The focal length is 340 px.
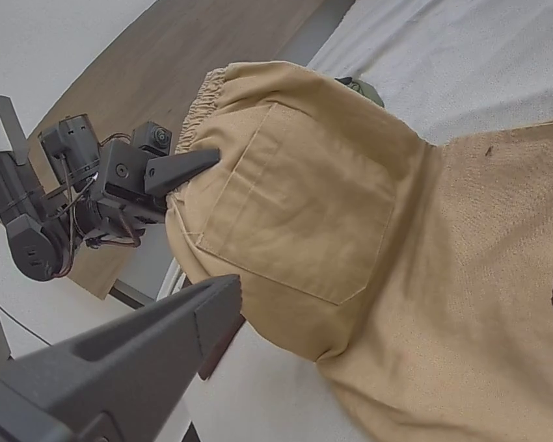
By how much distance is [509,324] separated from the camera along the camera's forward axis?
187 millimetres

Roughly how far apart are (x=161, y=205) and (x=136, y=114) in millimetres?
737

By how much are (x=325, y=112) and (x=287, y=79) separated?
41 millimetres

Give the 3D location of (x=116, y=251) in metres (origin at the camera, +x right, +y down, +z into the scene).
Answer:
(-0.423, 0.096, 0.934)

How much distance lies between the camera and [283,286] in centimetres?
25.3

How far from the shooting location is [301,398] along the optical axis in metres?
0.32

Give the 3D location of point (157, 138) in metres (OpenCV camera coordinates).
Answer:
(-0.115, -0.071, 0.324)

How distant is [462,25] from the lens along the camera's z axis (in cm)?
38.5

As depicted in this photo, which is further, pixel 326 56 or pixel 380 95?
pixel 326 56

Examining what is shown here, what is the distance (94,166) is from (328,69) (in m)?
0.61

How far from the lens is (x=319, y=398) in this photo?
0.30 metres

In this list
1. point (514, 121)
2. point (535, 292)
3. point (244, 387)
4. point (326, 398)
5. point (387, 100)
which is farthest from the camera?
point (387, 100)

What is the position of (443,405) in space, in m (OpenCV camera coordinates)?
(0.098, 0.129, 0.204)

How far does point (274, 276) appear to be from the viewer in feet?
0.82

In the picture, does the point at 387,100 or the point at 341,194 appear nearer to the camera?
the point at 341,194

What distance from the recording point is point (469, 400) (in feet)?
0.62

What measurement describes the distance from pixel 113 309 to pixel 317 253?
2.704 feet

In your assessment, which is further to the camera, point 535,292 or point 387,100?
point 387,100

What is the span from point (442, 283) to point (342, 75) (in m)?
0.55

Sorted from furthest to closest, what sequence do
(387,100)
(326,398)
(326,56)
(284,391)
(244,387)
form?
(326,56) → (387,100) → (244,387) → (284,391) → (326,398)

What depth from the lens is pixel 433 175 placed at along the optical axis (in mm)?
287

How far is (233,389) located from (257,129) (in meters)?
0.33

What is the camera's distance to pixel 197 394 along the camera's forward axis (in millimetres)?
500
